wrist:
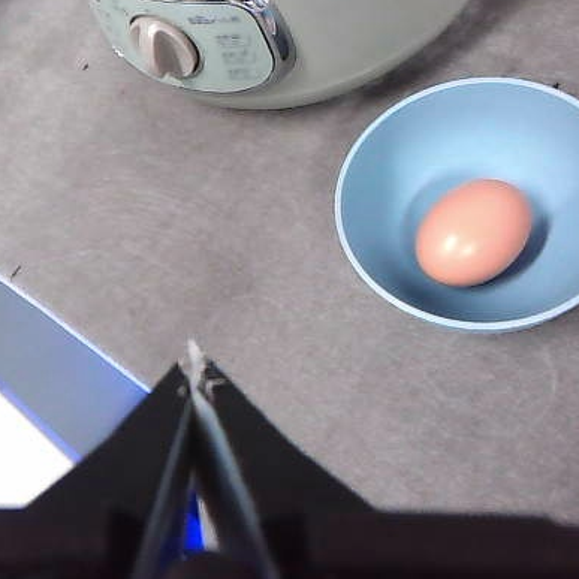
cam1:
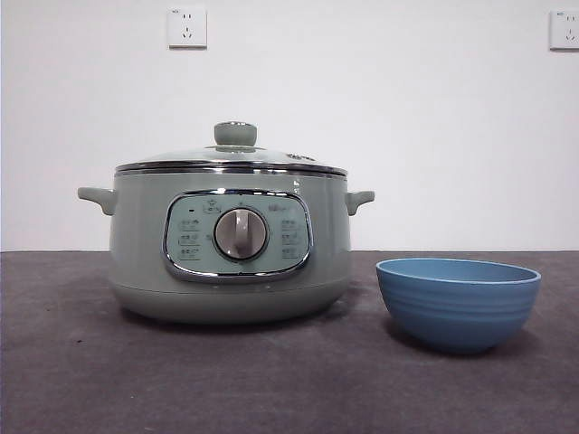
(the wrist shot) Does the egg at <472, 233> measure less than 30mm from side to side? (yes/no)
no
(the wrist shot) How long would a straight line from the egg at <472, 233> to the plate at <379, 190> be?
50mm
